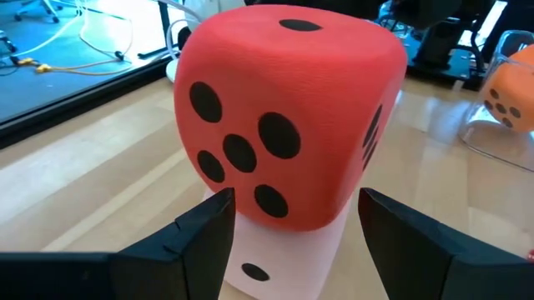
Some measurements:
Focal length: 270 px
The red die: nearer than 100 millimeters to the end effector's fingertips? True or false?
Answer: true
